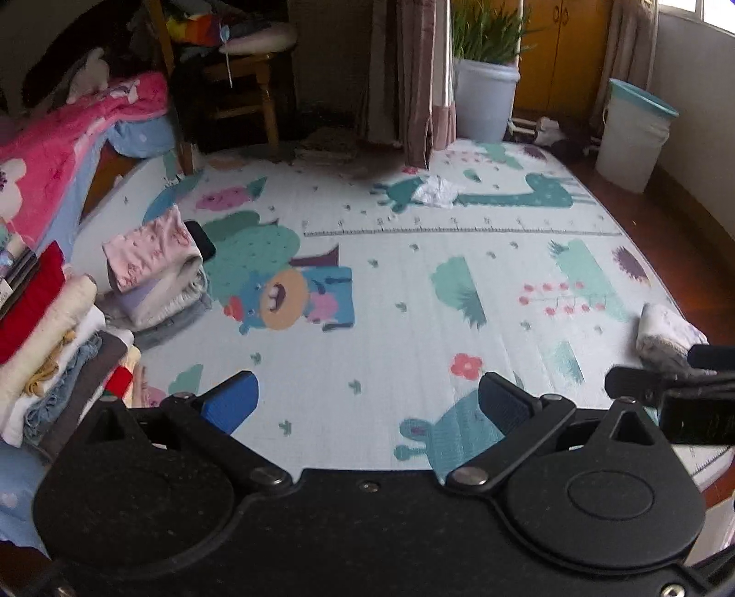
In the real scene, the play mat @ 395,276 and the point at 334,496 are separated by 690 mm, point to point.
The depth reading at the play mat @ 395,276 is 739 mm.
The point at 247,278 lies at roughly 738 mm from the camera.
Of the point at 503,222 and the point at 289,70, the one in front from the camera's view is the point at 503,222.
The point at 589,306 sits 674 mm from the camera.
